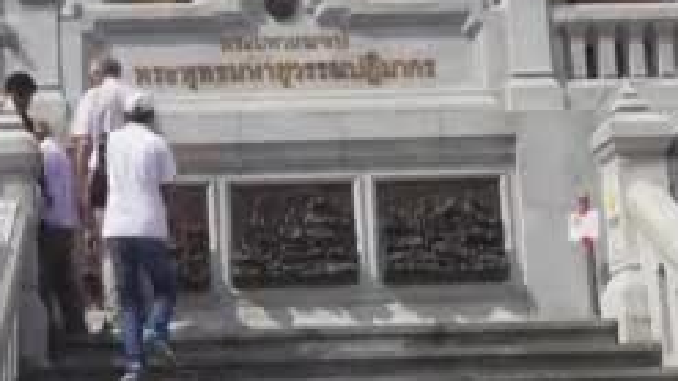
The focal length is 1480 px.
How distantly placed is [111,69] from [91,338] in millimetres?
2183

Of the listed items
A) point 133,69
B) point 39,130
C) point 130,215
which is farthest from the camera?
point 133,69

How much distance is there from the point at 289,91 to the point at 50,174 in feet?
12.4

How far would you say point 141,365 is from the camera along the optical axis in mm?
9601

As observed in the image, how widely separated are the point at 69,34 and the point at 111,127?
2802 millimetres

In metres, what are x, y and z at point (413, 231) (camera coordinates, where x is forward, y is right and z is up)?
(12.64, 0.62, -0.35)

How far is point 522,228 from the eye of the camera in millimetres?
12568

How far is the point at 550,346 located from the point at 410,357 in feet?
3.23

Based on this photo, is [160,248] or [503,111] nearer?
[160,248]

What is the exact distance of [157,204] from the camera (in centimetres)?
983

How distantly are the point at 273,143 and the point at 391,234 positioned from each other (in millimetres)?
1257

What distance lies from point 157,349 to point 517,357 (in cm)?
246

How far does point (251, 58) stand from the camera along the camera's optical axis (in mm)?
14030

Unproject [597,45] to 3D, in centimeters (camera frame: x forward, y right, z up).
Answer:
(1378, 232, 132)

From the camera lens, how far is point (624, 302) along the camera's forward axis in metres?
10.7

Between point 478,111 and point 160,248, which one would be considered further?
point 478,111

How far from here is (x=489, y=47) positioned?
1386 cm

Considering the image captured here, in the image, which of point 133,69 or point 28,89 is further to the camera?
point 133,69

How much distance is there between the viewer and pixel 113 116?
1131 centimetres

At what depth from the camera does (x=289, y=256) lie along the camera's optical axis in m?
12.5

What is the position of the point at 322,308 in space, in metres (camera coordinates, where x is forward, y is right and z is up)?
(12.35, -0.14, -0.98)

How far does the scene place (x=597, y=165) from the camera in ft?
39.1

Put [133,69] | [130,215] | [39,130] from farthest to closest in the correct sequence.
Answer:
[133,69], [39,130], [130,215]
